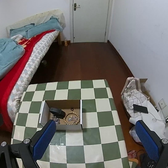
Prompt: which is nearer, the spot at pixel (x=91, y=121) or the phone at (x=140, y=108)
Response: the spot at pixel (x=91, y=121)

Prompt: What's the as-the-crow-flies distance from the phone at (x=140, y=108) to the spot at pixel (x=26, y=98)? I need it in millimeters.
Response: ~872 mm

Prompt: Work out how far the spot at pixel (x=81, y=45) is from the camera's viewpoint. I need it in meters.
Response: ~2.126 m

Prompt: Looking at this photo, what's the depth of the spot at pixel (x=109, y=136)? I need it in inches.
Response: ~13.9 in

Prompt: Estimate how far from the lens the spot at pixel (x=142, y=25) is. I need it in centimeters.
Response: ~81.6 cm

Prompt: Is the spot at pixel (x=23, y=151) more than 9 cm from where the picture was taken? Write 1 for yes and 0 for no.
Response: 0

